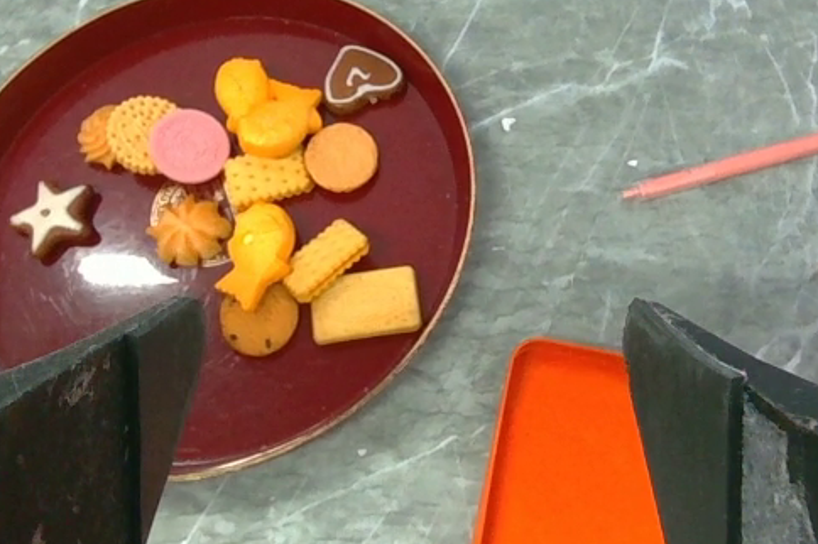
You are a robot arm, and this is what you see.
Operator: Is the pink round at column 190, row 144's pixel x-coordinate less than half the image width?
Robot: Yes.
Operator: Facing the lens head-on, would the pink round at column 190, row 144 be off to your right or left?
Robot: Right.
